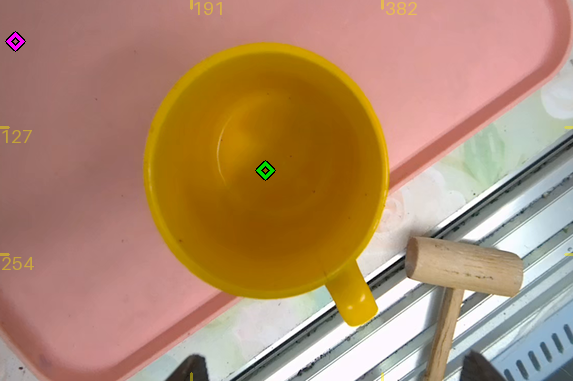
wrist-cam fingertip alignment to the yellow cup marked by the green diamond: 1.7in left / 0.0in up.
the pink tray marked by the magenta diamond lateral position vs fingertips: 6.9in left.
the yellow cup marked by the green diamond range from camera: 8.0in.
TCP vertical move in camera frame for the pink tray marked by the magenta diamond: Up.
